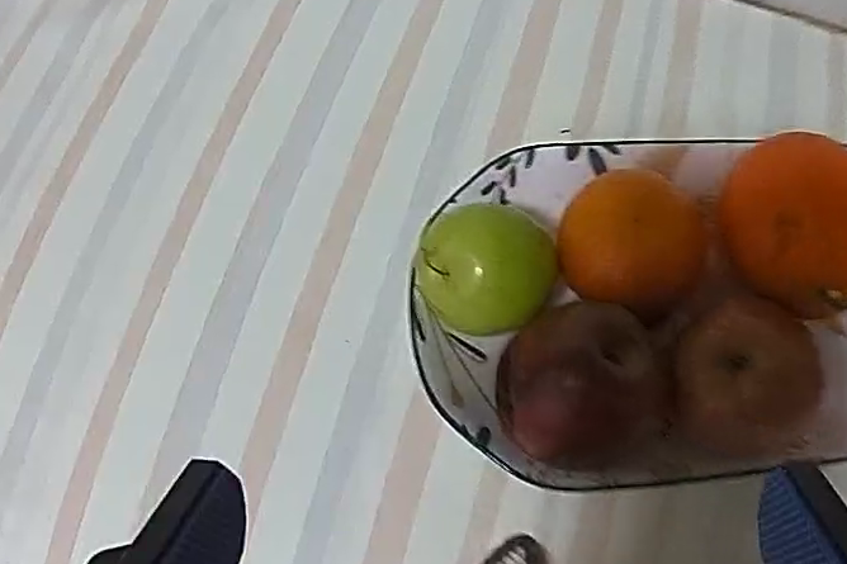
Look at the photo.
Prompt: If the green apple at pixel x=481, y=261 were nudged slightly to the left from the camera's view, would the green apple and the orange at pixel x=629, y=238 end up closer together or further apart?
Response: further apart

Prompt: From this camera angle, which side of the orange at pixel x=629, y=238 should you search to find the green apple: left or right?
Response: left

